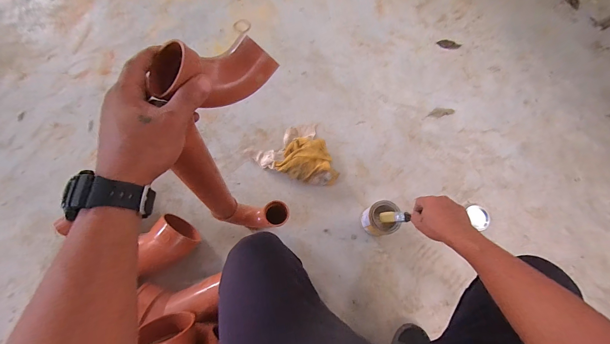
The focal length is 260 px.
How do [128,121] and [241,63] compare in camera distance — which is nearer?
[128,121]

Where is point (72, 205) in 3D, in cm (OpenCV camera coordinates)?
(-19.0, 2.7, 21.6)

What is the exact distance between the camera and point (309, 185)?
80.6 centimetres

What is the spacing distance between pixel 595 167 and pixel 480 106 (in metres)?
0.40

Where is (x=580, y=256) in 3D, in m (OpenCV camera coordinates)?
(0.778, 0.237, 0.746)

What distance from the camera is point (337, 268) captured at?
0.73 m

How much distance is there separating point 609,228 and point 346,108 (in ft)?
2.90

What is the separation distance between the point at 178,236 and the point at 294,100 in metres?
0.54

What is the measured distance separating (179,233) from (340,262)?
0.44 meters

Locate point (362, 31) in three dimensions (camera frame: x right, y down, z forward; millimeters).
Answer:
(217, -531, 1001)

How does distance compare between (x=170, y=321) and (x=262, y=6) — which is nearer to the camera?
(x=170, y=321)

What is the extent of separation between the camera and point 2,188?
776 mm

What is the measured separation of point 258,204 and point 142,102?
1.872 ft

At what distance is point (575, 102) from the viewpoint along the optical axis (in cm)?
93.1

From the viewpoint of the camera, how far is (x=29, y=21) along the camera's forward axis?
0.99 meters

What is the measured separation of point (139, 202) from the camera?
234 millimetres

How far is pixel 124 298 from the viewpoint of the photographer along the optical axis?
0.706ft

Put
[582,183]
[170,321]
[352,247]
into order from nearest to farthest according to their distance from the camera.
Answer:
[170,321] → [352,247] → [582,183]

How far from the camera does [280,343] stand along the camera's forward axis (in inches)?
15.45

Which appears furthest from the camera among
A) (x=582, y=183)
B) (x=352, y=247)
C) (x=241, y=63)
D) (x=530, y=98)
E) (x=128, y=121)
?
(x=530, y=98)

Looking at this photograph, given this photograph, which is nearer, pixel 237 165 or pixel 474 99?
pixel 237 165

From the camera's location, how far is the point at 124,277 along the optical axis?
0.720 ft

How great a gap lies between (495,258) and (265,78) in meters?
0.42
